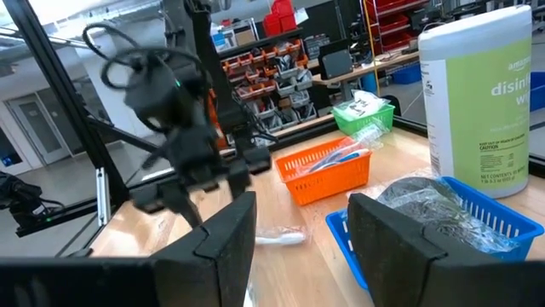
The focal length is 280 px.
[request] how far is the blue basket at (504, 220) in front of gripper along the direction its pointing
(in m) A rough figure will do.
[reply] approximately 0.11 m
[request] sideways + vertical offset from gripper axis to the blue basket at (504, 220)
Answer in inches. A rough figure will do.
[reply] 8 in right and 3 in down
